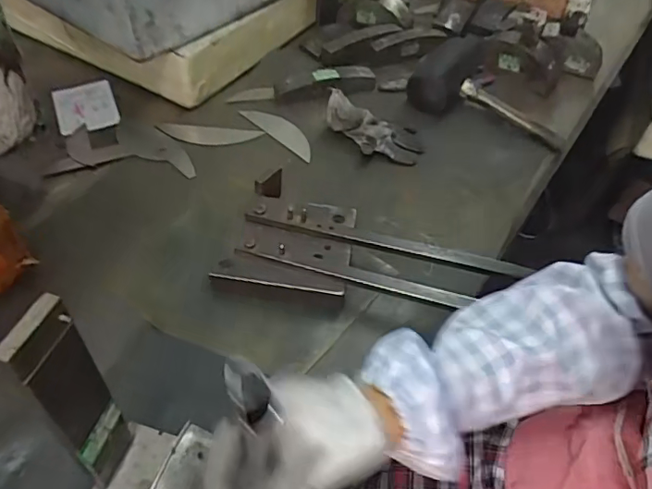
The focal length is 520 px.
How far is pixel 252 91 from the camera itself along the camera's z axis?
757 mm

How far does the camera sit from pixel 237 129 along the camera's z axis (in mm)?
728

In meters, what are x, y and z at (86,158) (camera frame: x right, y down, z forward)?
(-0.311, -0.112, 0.668)

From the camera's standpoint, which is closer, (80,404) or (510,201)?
(80,404)

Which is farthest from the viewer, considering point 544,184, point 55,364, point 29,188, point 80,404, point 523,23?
point 523,23

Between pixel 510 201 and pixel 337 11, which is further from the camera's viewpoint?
pixel 337 11

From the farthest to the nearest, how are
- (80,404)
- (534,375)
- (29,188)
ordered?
1. (29,188)
2. (534,375)
3. (80,404)

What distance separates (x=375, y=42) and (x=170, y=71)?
323 mm

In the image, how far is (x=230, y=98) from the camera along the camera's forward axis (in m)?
0.749

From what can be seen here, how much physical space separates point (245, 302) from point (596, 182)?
1129 mm

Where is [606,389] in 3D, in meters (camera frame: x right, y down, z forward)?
(0.215, 0.111, 0.398)

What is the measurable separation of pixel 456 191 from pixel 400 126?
132mm

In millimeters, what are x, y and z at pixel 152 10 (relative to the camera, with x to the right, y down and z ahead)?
(-216, -291, 638)

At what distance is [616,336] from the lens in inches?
14.76

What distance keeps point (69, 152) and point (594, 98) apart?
0.804 meters

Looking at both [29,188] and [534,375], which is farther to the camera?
[29,188]

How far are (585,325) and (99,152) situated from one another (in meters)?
0.597

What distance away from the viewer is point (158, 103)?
29.62 inches

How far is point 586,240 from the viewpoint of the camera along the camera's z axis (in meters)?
1.507

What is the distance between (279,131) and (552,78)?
44.7 centimetres

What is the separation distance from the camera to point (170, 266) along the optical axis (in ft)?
1.803

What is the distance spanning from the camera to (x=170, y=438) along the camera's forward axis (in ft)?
1.298

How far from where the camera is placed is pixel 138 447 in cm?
38.9
